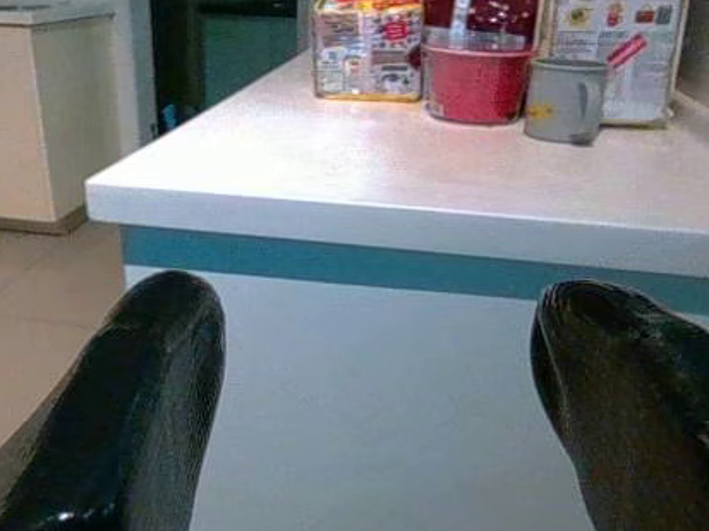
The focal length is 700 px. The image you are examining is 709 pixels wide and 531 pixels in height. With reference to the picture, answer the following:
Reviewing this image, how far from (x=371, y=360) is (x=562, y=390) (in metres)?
0.501

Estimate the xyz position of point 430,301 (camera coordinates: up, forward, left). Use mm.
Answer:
(-29, 563, -60)

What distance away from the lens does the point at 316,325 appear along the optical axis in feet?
1.930

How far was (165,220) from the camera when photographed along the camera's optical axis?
21.74 inches

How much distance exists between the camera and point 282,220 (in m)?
0.538

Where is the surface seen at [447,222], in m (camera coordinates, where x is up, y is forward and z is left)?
(0.032, 0.521, -0.068)

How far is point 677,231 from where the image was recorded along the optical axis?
19.74 inches

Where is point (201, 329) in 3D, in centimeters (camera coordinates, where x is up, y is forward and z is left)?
(-0.8, 8.9, 2.0)

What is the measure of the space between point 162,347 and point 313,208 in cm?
45.8

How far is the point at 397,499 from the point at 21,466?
631 millimetres

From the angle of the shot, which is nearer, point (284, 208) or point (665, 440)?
point (665, 440)

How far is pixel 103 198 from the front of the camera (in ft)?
1.799

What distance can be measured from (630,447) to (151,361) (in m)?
0.052

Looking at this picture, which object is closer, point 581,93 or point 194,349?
point 194,349

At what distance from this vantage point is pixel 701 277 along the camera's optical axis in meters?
0.516

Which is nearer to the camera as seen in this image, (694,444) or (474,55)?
(694,444)

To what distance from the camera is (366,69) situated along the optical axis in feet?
3.007

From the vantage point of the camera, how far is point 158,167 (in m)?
0.601

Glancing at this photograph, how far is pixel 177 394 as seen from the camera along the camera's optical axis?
0.076 metres

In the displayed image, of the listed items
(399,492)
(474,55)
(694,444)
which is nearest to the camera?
(694,444)

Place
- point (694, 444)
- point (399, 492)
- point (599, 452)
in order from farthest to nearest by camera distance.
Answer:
point (399, 492) > point (599, 452) > point (694, 444)

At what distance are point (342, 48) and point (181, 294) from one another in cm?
86.6

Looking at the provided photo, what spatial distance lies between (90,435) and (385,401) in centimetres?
56.0
